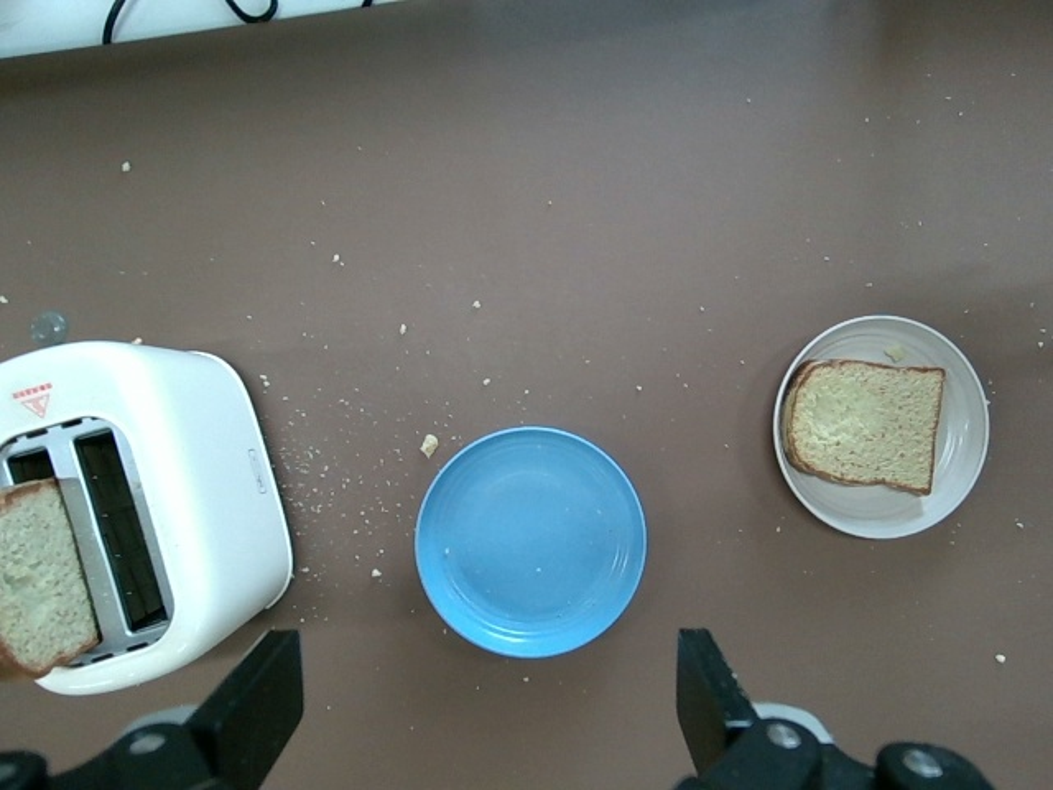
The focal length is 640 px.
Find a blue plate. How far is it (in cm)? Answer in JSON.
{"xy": [532, 534], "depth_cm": 56.3}
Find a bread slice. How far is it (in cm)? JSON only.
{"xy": [861, 420], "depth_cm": 55.9}
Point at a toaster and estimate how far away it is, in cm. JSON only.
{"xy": [148, 436], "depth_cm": 39.8}
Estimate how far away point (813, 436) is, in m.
0.556
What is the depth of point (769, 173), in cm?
58.2
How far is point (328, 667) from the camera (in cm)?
55.9
